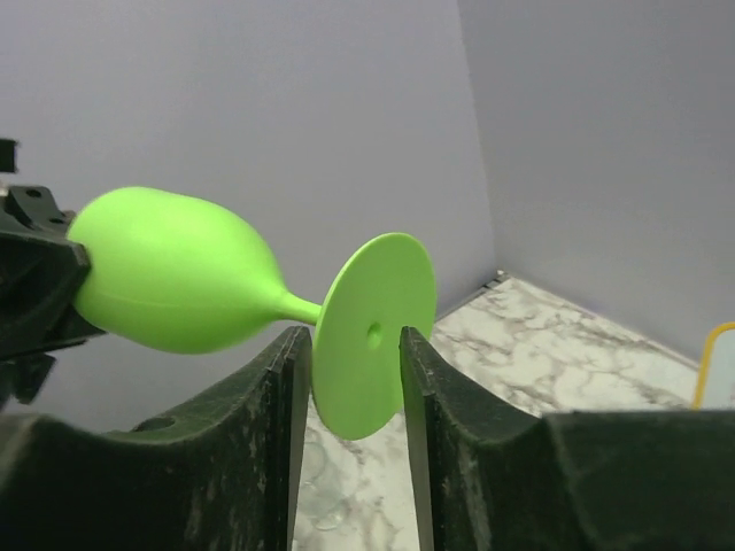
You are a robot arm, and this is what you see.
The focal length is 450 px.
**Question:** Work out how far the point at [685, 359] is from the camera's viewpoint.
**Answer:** 68.6 cm

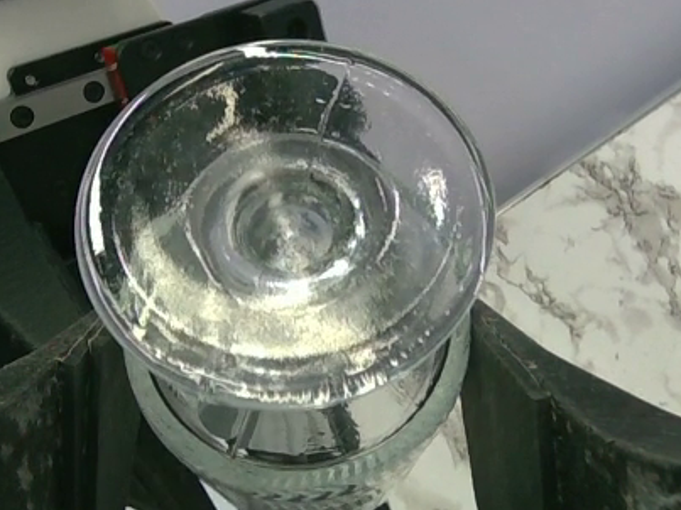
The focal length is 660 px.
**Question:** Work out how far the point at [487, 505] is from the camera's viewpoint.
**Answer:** 11.2 cm

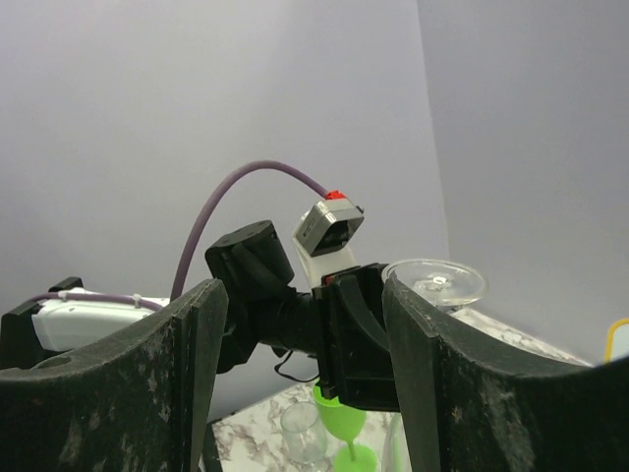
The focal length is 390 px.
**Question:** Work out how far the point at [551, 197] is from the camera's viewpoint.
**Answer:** 72.2 cm

